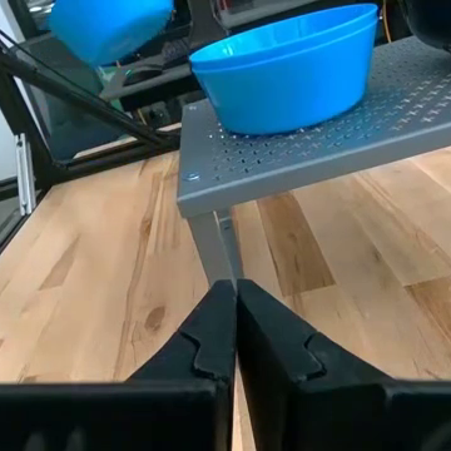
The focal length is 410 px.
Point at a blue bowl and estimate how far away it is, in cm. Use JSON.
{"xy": [273, 95], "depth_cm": 23.3}
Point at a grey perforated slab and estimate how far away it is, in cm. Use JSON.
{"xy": [437, 104], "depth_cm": 22.4}
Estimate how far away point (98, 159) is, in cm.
78.1
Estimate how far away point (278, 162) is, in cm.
22.1
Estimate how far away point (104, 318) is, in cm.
37.7
